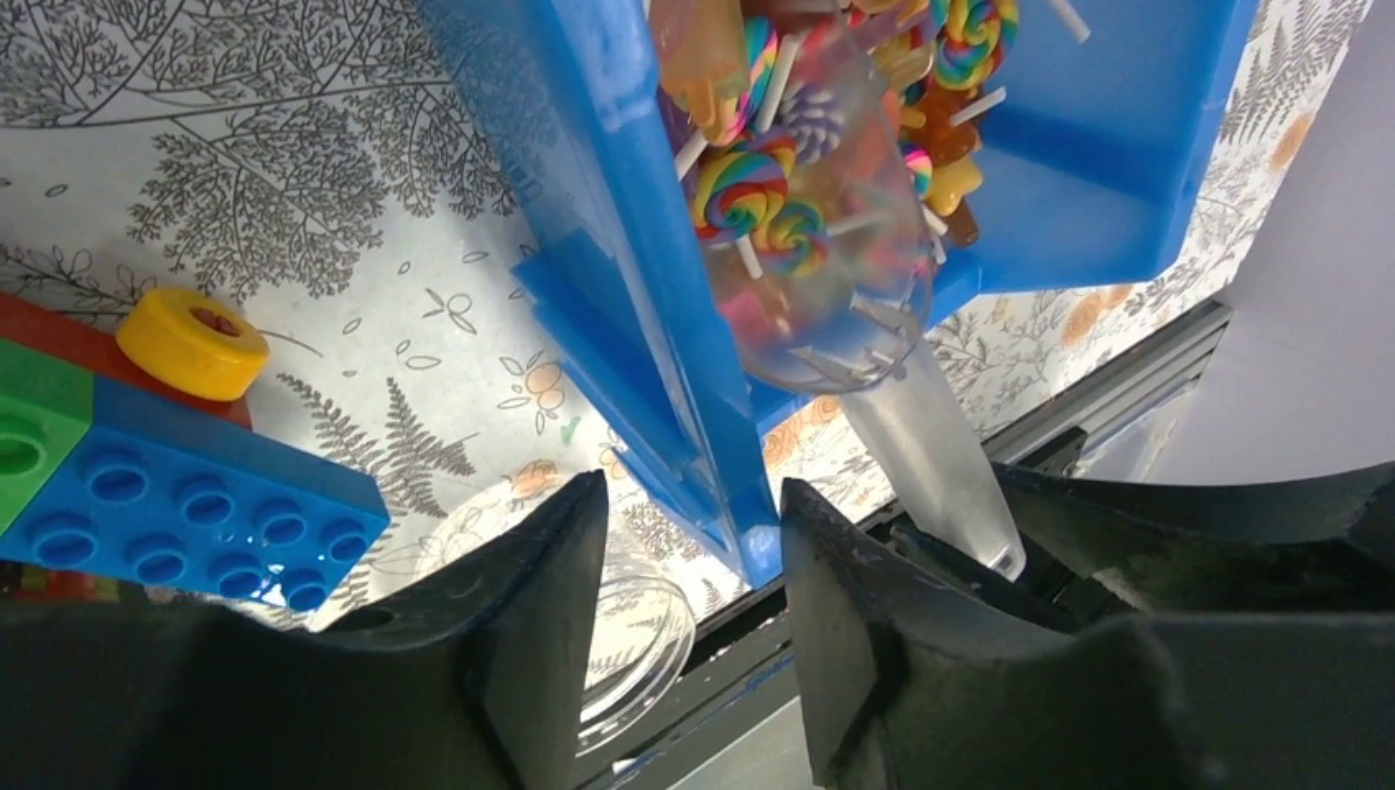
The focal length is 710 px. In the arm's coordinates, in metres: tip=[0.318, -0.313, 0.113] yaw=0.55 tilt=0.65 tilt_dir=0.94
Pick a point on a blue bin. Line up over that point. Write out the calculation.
Blue bin: pixel (1106, 122)
Going straight down, the gripper lands at: (690, 491)
Gap right in the picture ≈ 0.132 m
Gap up in the picture ≈ 0.055 m
Picture right, in the arm's axes = (cos(yaw), sin(yaw)) = (cos(0.55), sin(0.55)) = (0.853, 0.523)
Picture up, in the arm's axes = (-sin(yaw), cos(yaw)) = (-0.523, 0.853)
Move = gap right * picture right + gap up * picture up = 0.132 * (0.853, 0.523) + 0.055 * (-0.523, 0.853) = (0.084, 0.116) m
Target = tip + move = (0.318, -0.313) + (0.084, 0.116) = (0.402, -0.197) m
Length of the move = sqrt(0.084^2 + 0.116^2) = 0.143 m
Already lined up (within 0.02 m)? 0.143 >= 0.02, so no
